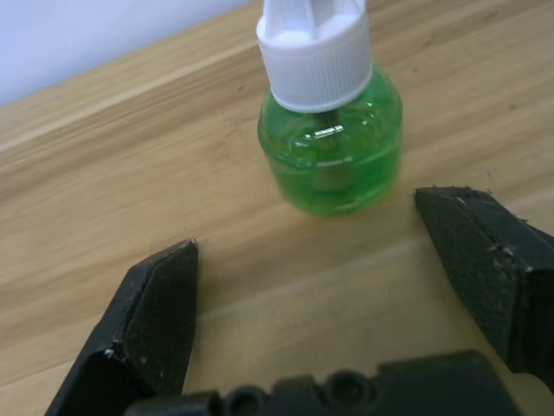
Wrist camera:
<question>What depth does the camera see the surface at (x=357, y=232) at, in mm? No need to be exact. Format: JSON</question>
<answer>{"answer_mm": 107}</answer>
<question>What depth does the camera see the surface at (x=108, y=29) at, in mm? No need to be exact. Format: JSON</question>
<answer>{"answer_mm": 215}</answer>
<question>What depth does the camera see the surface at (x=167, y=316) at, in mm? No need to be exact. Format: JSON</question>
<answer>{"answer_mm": 79}</answer>
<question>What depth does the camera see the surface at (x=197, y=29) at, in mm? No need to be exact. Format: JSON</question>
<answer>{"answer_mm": 209}</answer>
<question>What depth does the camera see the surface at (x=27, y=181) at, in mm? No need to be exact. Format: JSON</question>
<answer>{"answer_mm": 165}</answer>
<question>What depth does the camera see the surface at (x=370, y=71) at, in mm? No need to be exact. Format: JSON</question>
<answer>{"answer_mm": 83}</answer>
